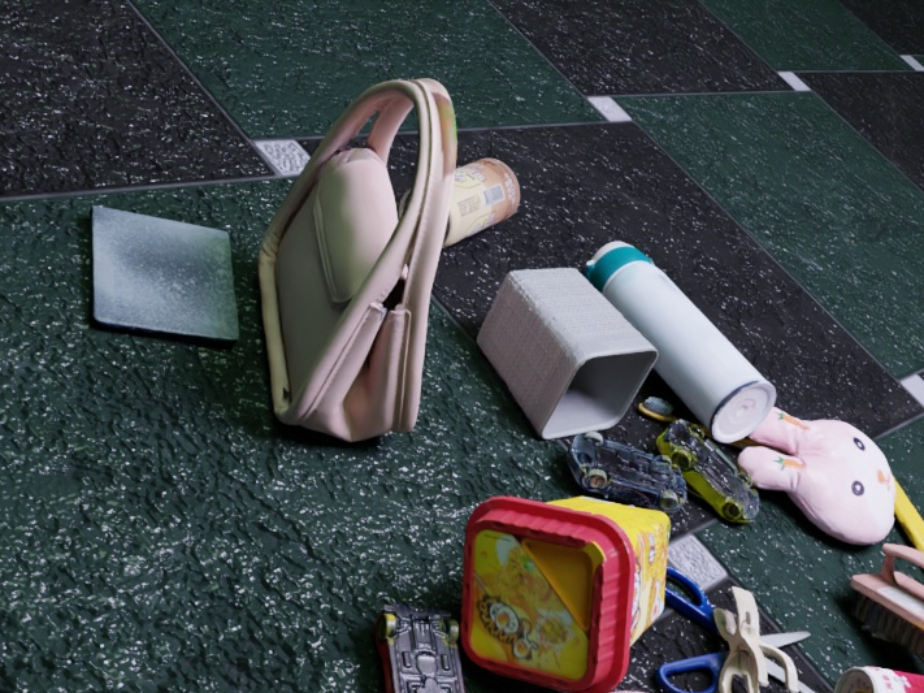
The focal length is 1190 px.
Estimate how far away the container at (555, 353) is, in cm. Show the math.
Endpoints: (498, 290), (624, 416)
Real span ~ 14.4 cm
Span in the image = sqrt((624 - 498)**2 + (416 - 290)**2) = 178 px
Distance = focal length * real span / span in the image = 1190 * 14.4 / 178 = 96.3 cm
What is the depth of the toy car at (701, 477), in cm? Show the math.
Endpoints: (667, 427), (752, 521)
Real span ~ 10.5 cm
Span in the image = sqrt((752 - 667)**2 + (521 - 427)**2) = 127 px
Distance = focal length * real span / span in the image = 1190 * 10.5 / 127 = 98.4 cm
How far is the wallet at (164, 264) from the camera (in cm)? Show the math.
Endpoints: (92, 273), (233, 273)
Real span ~ 10.1 cm
Span in the image = 233 - 92 = 141 px
Distance = focal length * real span / span in the image = 1190 * 10.1 / 141 = 85.2 cm
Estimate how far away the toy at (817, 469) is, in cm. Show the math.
Endpoints: (753, 431), (894, 526)
Real span ~ 15.0 cm
Span in the image = sqrt((894 - 753)**2 + (526 - 431)**2) = 170 px
Distance = focal length * real span / span in the image = 1190 * 15.0 / 170 = 105.0 cm
